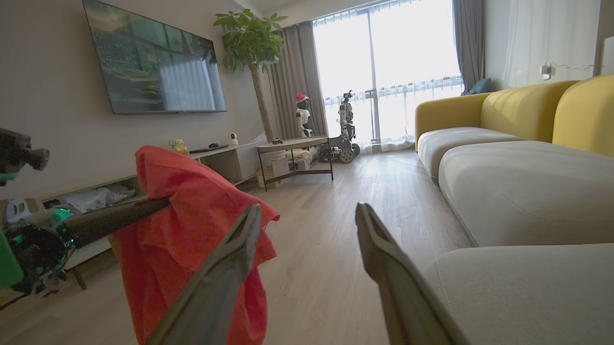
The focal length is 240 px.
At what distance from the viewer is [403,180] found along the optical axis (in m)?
2.135

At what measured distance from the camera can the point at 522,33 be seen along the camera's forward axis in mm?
2183

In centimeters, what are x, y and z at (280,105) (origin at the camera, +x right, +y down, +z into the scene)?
(-42.0, -111.6, 398.7)

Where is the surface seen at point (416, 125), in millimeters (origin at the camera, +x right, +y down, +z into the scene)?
(1316, -556, 2829)

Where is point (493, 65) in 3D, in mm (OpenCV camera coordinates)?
(2337, -1326, 2910)

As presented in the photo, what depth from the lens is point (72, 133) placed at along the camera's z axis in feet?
4.763

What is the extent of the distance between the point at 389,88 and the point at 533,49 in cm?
185.8

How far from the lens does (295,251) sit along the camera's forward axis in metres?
1.236

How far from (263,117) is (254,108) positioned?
0.323 m

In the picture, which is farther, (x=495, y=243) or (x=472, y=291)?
(x=495, y=243)

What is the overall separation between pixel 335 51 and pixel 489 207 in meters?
3.707

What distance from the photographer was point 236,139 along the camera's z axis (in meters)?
2.823

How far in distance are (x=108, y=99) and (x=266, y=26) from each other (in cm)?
185.3

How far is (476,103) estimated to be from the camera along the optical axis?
2450mm

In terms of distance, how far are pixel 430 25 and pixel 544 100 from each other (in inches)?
104.05

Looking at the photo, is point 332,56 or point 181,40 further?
point 332,56

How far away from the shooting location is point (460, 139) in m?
1.691

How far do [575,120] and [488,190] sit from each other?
830 mm

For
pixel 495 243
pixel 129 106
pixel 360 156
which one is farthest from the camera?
pixel 360 156

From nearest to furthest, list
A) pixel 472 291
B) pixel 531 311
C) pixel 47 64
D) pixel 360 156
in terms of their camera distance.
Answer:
pixel 531 311 < pixel 472 291 < pixel 47 64 < pixel 360 156

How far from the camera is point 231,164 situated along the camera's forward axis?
7.785 ft

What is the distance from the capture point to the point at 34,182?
4.169 feet

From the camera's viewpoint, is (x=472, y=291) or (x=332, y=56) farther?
(x=332, y=56)
